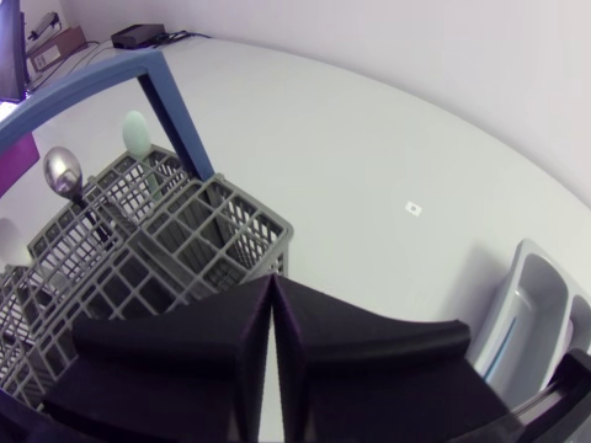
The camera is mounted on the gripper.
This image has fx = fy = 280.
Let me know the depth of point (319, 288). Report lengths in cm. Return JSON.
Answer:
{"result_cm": 24.9}
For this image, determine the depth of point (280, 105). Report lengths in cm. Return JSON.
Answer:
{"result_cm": 42.0}
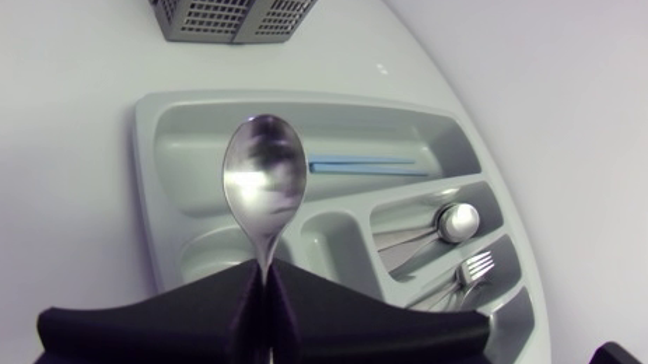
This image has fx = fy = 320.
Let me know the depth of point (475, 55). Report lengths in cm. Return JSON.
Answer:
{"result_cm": 58.8}
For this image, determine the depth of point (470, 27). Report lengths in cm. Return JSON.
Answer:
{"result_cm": 57.8}
